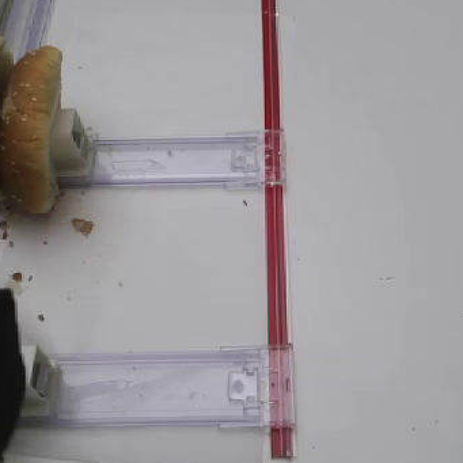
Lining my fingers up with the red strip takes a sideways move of 0.5 inches to the right.
